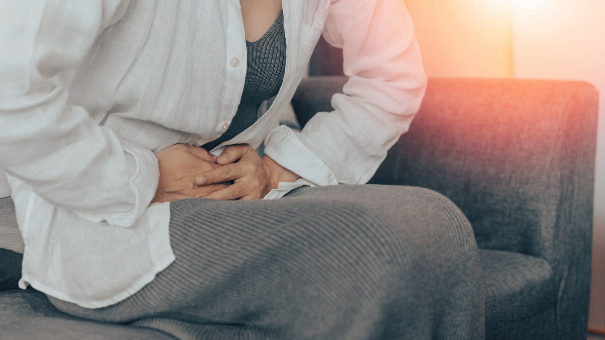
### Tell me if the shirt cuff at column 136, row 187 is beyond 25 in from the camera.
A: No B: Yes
B

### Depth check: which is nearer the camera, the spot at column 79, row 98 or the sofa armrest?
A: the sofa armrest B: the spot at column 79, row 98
B

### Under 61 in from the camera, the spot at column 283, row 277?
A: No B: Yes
B

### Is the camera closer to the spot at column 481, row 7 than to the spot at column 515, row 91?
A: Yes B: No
B

